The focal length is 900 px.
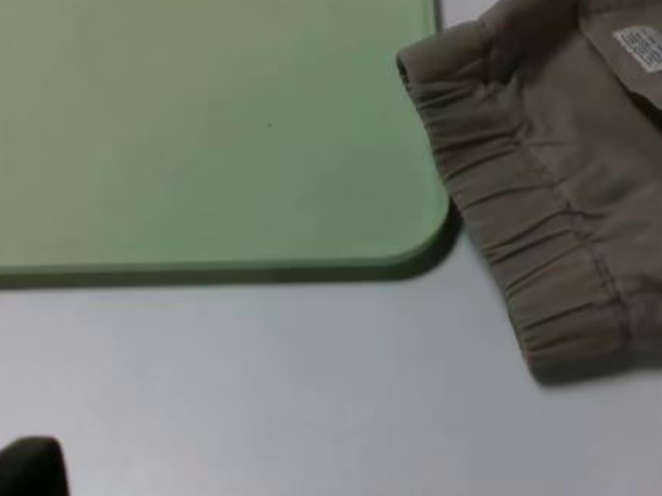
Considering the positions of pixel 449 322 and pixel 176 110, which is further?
pixel 176 110

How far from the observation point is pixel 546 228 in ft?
1.231

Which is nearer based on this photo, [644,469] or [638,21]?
[644,469]

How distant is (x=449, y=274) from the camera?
400mm

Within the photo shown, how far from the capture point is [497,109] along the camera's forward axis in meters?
0.401

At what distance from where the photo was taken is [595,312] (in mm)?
355

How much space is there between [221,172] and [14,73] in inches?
4.95

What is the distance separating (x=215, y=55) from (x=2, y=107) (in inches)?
4.22

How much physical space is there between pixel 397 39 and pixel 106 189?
0.549ft

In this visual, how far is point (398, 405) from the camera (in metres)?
0.368

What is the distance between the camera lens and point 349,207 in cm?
41.7

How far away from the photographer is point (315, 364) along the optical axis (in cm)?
38.0

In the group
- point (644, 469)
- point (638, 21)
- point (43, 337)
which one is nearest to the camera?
point (644, 469)

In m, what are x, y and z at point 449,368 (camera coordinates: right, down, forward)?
(0.049, 0.050, 0.376)

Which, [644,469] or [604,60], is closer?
[644,469]

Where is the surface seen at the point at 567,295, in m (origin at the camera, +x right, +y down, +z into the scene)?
(0.094, 0.019, 0.358)

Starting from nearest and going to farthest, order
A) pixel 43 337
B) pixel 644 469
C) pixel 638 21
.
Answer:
pixel 644 469, pixel 43 337, pixel 638 21

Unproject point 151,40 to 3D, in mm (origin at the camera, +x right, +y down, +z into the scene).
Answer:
(-93, -107, 479)

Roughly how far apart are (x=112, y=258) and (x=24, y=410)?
0.245 ft

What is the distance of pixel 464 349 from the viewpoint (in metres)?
0.380

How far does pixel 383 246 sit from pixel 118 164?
0.134 metres

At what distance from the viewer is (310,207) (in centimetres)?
41.8

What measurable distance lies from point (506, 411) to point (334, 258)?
98 millimetres
